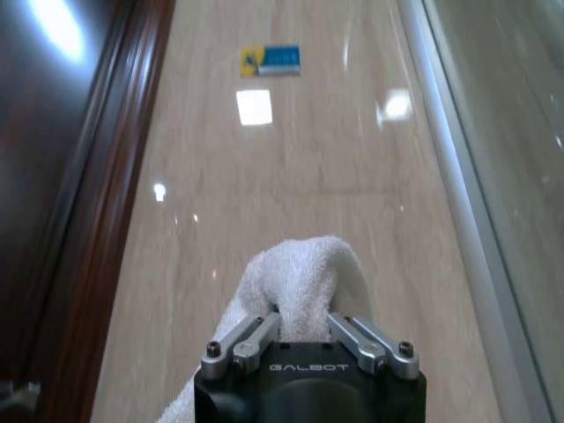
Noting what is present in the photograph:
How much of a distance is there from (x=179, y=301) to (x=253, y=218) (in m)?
0.164

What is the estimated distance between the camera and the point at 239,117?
2.001 ft

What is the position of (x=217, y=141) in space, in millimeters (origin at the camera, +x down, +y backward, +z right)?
(-117, -587, -137)

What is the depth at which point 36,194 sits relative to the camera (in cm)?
53.0

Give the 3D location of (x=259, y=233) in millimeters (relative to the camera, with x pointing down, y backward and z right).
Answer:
(22, -509, -43)

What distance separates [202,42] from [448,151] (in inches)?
22.99

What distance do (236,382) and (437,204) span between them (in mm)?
510

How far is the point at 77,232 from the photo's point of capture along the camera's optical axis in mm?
527

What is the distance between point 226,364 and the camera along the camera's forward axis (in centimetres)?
12.9

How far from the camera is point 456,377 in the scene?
419 mm

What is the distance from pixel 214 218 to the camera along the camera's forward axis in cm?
52.2

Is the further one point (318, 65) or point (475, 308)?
point (318, 65)

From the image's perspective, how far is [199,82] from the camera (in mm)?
649

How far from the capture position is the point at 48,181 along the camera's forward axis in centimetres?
54.3

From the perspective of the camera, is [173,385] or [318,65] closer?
[173,385]

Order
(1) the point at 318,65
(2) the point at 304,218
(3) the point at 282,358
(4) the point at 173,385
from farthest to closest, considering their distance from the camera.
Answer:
(1) the point at 318,65 > (2) the point at 304,218 > (4) the point at 173,385 > (3) the point at 282,358

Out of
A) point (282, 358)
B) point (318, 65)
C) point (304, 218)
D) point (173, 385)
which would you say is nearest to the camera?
point (282, 358)

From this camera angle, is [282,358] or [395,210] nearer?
[282,358]

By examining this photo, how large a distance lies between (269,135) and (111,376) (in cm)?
41.9

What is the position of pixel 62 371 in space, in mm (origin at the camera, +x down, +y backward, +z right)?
(165, -401, -314)

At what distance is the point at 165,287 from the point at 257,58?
44.1 cm

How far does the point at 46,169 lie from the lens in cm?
55.0
